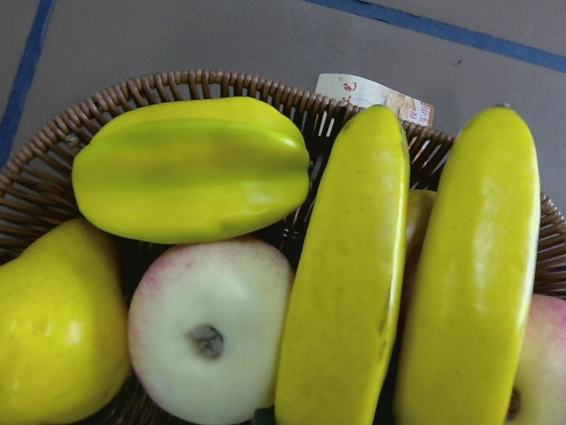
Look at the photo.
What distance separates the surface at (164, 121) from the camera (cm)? 15.8 cm.
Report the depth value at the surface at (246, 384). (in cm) 14.9 cm.
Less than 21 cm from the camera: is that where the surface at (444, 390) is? Yes.
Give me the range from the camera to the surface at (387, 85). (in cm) 24.2 cm.
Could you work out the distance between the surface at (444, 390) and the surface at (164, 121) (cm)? 13.7 cm.
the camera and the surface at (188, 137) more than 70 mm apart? Yes.
